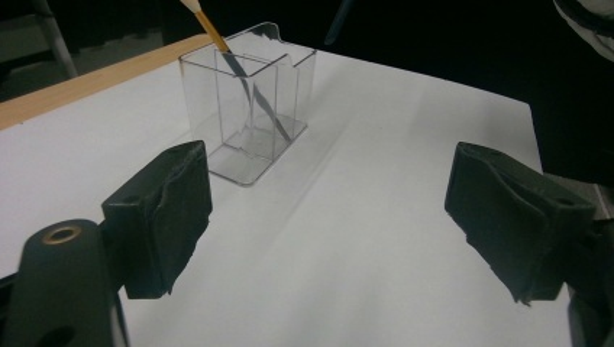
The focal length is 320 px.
How far is the point at x=397, y=193 from where the picture was taken (centimetres)? Format: JSON
Answer:
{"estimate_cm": 28.9}
The point at x=70, y=162 is how far from the camera (centimetres)? Format: JSON
Answer:
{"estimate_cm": 28.3}
Is the point at x=9, y=165 farther from the camera than the point at x=467, y=152, or is it the other way around? Format: JSON
Answer:
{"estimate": "point at x=9, y=165"}
From the camera's viewpoint, is the point at x=354, y=220 closer in than the point at x=132, y=188? Format: JSON
Answer:
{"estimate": false}
How far away does the point at x=367, y=247 sit from the point where this was shot (centimetres)? Format: JSON
Answer:
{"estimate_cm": 23.7}
Report the point-to-point distance between the point at x=397, y=193 and the point at x=367, y=247. In centimetres, please. Format: JSON
Answer:
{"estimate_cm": 7.5}
